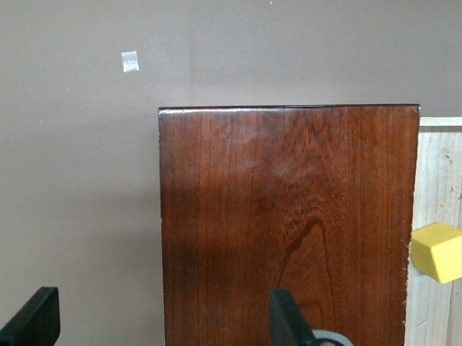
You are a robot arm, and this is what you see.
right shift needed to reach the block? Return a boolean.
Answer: true
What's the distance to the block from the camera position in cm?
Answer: approximately 41.1 cm
